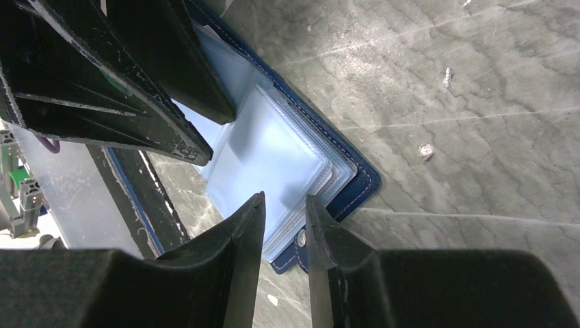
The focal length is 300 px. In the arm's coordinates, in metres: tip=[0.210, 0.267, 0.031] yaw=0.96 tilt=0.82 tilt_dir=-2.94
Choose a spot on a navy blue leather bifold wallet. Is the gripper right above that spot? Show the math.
Navy blue leather bifold wallet: pixel (282, 155)
Where the gripper would land: (293, 194)
Offset right in the image ≈ -0.007 m
Offset up in the image ≈ 0.020 m
Image right, in the arm's axes = (cos(yaw), sin(yaw)) = (cos(0.96), sin(0.96)) = (0.574, 0.819)
Image up, in the arm's axes = (-sin(yaw), cos(yaw)) = (-0.819, 0.574)
Move = offset right · image right + offset up · image up = -0.007 · (0.574, 0.819) + 0.020 · (-0.819, 0.574) = (-0.020, 0.006) m
Target = tip + move = (0.210, 0.267) + (-0.020, 0.006) = (0.190, 0.273) m
Length of the move = √((-0.020)² + 0.006²) = 0.021 m
Lined up (within 0.02 m)? 0.021 ≥ 0.02, so no
